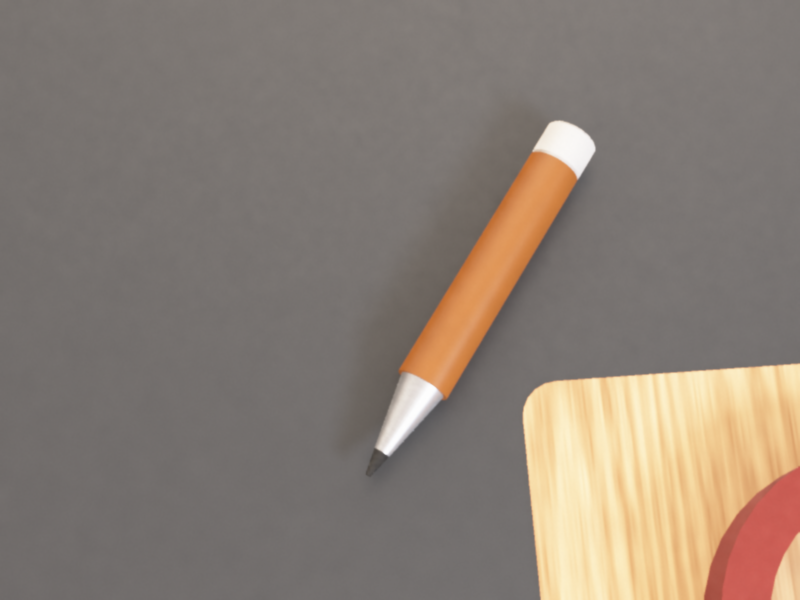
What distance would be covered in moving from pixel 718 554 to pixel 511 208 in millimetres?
124

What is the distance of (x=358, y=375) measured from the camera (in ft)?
1.418

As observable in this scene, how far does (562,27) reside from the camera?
1.529ft

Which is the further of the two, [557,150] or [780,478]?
[557,150]

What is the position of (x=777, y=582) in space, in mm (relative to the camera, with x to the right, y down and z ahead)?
(115, 86, 415)

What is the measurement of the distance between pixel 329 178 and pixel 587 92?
0.302 ft

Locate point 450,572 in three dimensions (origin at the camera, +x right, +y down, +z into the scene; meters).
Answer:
(0.015, 0.083, 0.415)

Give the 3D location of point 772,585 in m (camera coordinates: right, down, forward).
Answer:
(0.107, 0.082, 0.391)

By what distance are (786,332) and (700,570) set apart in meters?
0.082

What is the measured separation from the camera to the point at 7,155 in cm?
45.2

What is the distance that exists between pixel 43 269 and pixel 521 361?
6.20 inches

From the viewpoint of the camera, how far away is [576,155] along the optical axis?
43.6cm

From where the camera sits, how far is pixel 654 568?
16.37 inches

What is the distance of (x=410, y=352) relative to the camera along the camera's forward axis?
1.385 feet

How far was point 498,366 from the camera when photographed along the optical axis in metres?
0.433

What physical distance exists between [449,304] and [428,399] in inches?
1.20

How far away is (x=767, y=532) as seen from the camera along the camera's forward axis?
0.395m

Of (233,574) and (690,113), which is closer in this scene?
(233,574)

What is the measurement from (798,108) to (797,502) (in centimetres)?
13.9

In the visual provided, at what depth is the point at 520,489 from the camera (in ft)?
1.386
